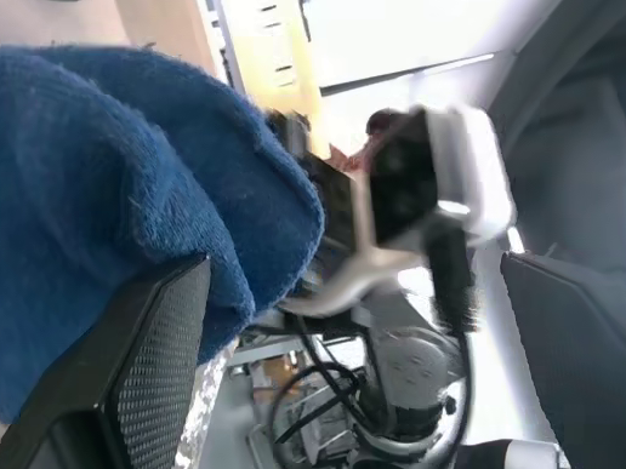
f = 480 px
**Let me know how far beyond the spot at pixel (613, 378) the spot at pixel (531, 322) sits along the viewing direction. Measure in m. Answer in JSON.**
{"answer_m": 0.023}

**Of the sock at (80, 170) and the spot at pixel (240, 310), which lies nearer to the camera? Answer in JSON.**
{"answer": "sock at (80, 170)"}

**Measure the sock at (80, 170) to the spot at pixel (551, 461), straight line. Measure in m. Answer in JSON.**
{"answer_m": 0.332}

**What's the distance to the spot at pixel (597, 367) from the camera position (m)? Answer in JSON.**
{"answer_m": 0.070}

**Who's farther from the camera here, the spot at pixel (369, 263) or the spot at pixel (390, 457)? Answer in JSON.**
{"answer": "spot at pixel (390, 457)"}

